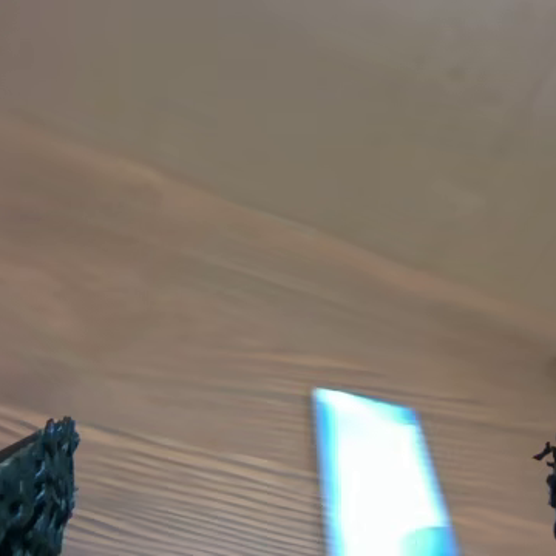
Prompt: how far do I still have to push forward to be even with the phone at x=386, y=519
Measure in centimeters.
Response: The phone at x=386, y=519: 13.8 centimeters.

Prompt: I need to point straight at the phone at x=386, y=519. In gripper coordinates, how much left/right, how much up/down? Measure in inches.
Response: It's 1.7 inches to the right and 7.6 inches down.

